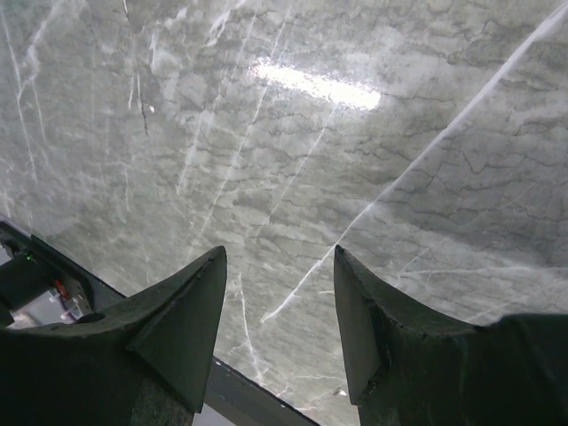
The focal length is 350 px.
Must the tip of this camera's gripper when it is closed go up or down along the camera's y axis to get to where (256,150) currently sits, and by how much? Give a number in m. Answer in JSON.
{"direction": "up", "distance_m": 0.051}

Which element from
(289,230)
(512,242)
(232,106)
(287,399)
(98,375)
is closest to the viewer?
(98,375)

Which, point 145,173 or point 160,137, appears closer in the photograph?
point 160,137

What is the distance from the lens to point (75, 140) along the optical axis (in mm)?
284

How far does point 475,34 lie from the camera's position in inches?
4.50

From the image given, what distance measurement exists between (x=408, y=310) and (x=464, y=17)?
98 mm

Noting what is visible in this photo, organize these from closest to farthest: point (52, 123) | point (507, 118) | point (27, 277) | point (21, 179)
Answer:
point (507, 118)
point (52, 123)
point (21, 179)
point (27, 277)

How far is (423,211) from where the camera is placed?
157 millimetres

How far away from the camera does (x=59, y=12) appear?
0.706 feet

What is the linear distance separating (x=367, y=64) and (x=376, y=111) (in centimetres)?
1.9

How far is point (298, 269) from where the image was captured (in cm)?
22.1

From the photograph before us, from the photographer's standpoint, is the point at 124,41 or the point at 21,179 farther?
the point at 21,179

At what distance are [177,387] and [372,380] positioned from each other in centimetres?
4.7

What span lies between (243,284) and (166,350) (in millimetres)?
185

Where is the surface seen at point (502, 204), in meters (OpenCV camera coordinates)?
(0.084, -0.003, 0.137)

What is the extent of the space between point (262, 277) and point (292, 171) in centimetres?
9.4

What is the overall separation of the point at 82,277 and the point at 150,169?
0.281 meters

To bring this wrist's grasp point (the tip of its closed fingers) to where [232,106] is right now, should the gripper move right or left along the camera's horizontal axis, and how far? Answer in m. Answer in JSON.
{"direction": "left", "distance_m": 0.025}

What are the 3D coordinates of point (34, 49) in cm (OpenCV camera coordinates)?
(-18.5, -11.7, 24.9)

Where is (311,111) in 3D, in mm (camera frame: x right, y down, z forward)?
(10, -46, 160)

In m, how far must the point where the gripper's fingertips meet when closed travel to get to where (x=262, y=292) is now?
0.115

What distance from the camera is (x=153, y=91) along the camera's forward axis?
0.207 meters

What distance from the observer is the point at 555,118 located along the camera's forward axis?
115 mm

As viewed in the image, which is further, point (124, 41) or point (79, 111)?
point (79, 111)

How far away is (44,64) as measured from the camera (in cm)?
25.1

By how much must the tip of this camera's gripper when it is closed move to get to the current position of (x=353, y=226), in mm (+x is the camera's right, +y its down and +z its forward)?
(38, -10, 32)

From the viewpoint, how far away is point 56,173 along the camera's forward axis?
335 mm
